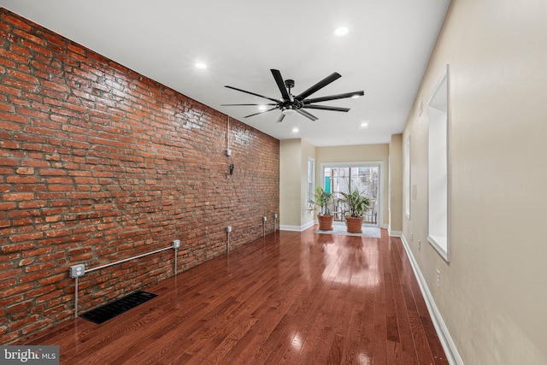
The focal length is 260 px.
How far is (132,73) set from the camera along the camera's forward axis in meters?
3.12

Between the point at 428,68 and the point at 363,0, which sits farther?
the point at 428,68

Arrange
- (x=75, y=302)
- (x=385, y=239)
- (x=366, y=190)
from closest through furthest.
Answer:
(x=75, y=302) < (x=385, y=239) < (x=366, y=190)

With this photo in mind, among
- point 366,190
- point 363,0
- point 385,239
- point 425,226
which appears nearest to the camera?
point 363,0

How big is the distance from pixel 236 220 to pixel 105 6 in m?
3.97

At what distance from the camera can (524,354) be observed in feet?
3.30

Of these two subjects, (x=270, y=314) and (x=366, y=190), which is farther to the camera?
(x=366, y=190)

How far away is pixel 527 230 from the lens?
3.28ft

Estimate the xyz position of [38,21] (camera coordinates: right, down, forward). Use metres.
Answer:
(-2.03, -1.39, 2.22)

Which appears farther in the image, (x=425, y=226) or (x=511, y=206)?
(x=425, y=226)

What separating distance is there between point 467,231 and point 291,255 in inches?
135

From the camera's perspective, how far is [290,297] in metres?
2.98

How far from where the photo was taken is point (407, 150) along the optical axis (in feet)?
17.4

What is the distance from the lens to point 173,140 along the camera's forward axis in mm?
3703

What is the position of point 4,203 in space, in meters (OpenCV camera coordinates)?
(-2.13, 0.16, 2.03)

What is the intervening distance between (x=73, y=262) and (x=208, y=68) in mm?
2495

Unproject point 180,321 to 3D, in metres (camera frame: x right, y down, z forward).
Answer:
(-0.88, 1.32, 2.44)

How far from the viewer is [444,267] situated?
7.30 feet

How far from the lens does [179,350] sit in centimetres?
202

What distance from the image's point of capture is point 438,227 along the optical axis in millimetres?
2764

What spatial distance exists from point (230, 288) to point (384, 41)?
3.22 meters

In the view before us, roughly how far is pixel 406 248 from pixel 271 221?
327 centimetres

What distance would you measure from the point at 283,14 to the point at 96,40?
1.85 meters
